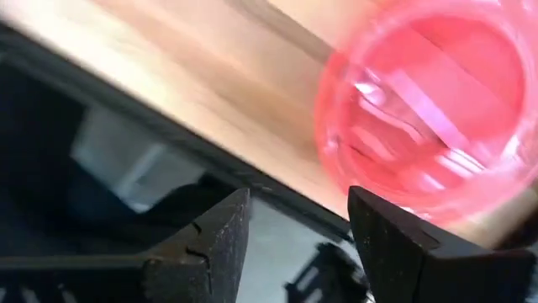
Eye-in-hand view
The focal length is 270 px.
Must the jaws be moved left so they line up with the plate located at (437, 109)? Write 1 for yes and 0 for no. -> 0
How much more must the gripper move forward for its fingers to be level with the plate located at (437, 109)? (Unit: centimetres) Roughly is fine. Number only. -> 8
